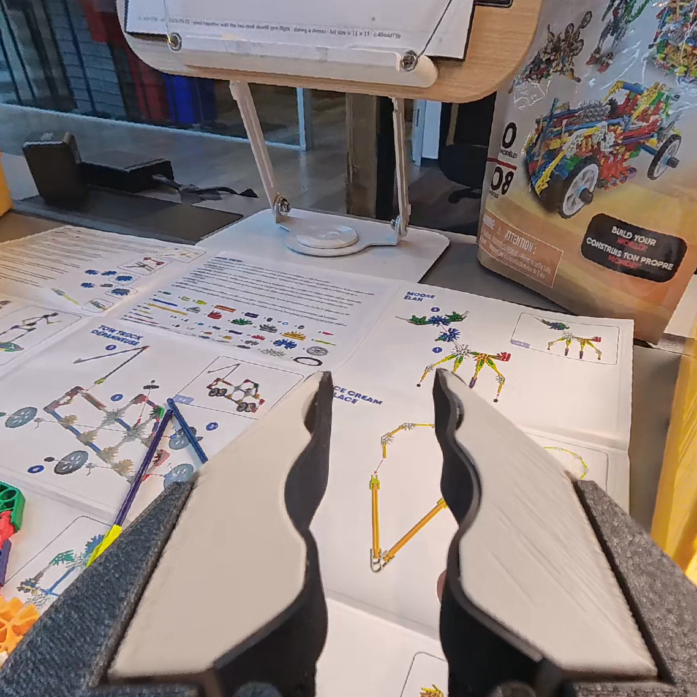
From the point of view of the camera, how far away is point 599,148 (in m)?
0.37

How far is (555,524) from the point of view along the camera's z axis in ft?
0.25

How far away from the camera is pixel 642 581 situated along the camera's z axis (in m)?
0.07

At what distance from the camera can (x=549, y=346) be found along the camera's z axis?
13.71 inches

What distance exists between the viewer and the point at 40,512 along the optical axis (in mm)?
234

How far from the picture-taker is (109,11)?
185.03 inches

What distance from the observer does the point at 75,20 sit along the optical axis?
4841 millimetres

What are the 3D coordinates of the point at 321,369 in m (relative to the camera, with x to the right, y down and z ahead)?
(-0.016, 0.019, 0.335)

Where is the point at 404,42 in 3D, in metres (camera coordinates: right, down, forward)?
(0.043, -0.205, 0.381)

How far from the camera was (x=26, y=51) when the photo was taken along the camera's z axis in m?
5.12

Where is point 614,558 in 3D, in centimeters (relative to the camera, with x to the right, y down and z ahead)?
(4.2, 3.4, 7.0)

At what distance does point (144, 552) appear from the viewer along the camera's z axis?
0.08 meters
